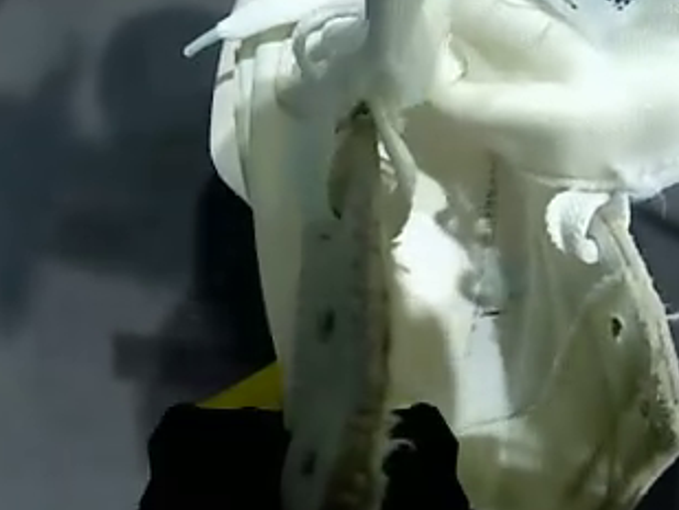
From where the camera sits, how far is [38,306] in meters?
0.16

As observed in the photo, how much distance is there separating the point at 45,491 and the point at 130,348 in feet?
0.28

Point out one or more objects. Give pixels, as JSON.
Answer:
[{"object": "eyelets", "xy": [337, 471]}]

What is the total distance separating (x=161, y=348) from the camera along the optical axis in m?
0.16

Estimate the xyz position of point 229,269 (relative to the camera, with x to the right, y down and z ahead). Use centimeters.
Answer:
(-4.0, 0.6, 16.8)

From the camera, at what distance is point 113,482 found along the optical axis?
15.9 cm

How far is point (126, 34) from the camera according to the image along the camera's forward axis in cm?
17.0

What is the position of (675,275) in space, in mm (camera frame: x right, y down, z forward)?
(161, 16, 181)

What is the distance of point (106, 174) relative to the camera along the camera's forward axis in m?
0.17

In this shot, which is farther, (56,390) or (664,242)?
(664,242)

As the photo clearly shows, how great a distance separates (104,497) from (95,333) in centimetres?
7.2

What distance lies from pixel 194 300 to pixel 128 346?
0.03m

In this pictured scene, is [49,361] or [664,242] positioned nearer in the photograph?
[49,361]

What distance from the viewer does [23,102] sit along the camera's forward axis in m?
0.17

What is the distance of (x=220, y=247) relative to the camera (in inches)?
6.62

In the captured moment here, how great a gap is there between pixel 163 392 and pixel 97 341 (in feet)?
0.11

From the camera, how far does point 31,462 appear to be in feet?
0.51
